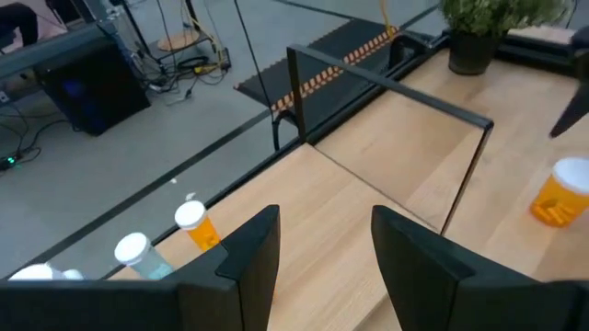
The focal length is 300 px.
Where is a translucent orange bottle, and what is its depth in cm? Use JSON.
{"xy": [193, 221], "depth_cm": 25.3}
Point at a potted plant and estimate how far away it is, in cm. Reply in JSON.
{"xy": [481, 19], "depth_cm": 42.3}
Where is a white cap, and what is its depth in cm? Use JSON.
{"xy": [133, 245], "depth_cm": 24.4}
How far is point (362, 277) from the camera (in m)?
0.265
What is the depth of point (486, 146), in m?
0.413
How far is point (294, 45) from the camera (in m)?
0.300
